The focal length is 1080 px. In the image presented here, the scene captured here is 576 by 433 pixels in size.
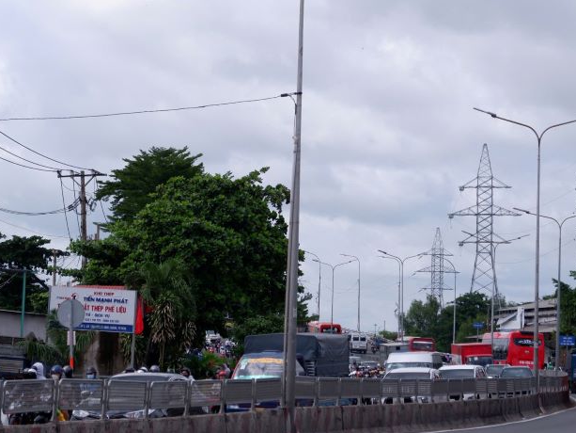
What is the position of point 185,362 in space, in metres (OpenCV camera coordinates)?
(-4.22, 6.01, 44.35)

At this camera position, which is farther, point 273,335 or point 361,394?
point 273,335

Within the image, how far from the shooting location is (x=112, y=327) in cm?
3449

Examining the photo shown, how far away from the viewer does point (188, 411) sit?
17483mm

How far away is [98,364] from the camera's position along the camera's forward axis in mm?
42121

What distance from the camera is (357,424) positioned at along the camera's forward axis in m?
23.8

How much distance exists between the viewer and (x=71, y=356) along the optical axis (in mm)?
22039

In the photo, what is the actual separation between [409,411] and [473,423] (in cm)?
477

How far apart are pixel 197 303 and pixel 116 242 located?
16.9ft

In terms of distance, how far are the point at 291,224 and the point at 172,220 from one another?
2660cm

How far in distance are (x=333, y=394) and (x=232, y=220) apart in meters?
24.8

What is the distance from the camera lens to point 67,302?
2042 cm

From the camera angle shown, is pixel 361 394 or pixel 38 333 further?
pixel 38 333

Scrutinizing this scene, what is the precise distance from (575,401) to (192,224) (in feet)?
63.5

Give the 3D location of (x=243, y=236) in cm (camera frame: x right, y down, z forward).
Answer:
(-195, 89, 4759)

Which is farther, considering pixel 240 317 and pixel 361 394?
pixel 240 317

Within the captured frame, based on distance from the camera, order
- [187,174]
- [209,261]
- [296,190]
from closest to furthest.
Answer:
[296,190]
[209,261]
[187,174]

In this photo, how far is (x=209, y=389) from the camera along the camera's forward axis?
59.9 feet

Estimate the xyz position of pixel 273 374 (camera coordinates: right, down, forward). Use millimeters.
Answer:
(-357, 3974, 27275)

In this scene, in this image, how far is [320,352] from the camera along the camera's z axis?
37.8 metres

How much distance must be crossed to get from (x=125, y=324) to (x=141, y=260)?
1272 centimetres

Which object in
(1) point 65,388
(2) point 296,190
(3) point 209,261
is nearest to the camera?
(1) point 65,388

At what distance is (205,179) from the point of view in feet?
159
